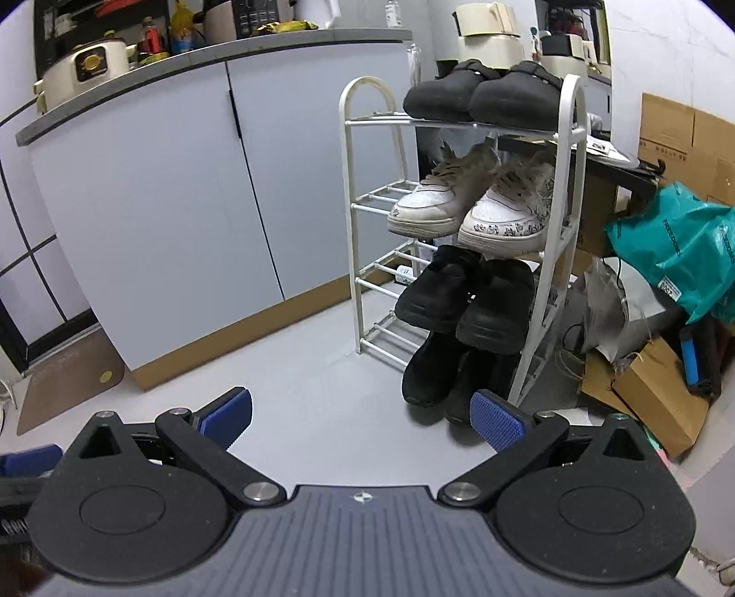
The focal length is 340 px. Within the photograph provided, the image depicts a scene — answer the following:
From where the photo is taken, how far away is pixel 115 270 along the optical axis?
63.9 centimetres

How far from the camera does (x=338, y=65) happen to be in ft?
2.22

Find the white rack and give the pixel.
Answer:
[563,239]

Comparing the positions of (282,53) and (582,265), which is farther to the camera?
(582,265)

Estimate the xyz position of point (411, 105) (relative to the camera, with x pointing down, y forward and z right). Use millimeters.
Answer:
(-303, 434, 69)

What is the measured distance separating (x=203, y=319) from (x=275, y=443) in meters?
0.38

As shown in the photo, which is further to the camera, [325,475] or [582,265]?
[582,265]

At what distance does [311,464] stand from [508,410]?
62.4cm

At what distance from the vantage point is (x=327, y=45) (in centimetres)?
63.5

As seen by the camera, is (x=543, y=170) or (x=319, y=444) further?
(x=319, y=444)

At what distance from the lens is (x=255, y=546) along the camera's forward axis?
1.63 inches

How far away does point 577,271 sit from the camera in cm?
81.5

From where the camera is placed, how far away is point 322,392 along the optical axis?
792mm

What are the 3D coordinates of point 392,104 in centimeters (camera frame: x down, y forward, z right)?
(-44.7, 64.0, 6.1)

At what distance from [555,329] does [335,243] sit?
623 millimetres

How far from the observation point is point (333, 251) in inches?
37.47

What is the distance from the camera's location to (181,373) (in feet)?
2.85

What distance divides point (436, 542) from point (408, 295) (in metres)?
0.55

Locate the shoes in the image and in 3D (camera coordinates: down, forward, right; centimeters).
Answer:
(498, 216), at (-12.7, 41.8, 17.9)

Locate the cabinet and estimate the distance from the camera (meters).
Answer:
(184, 207), 0.672 meters
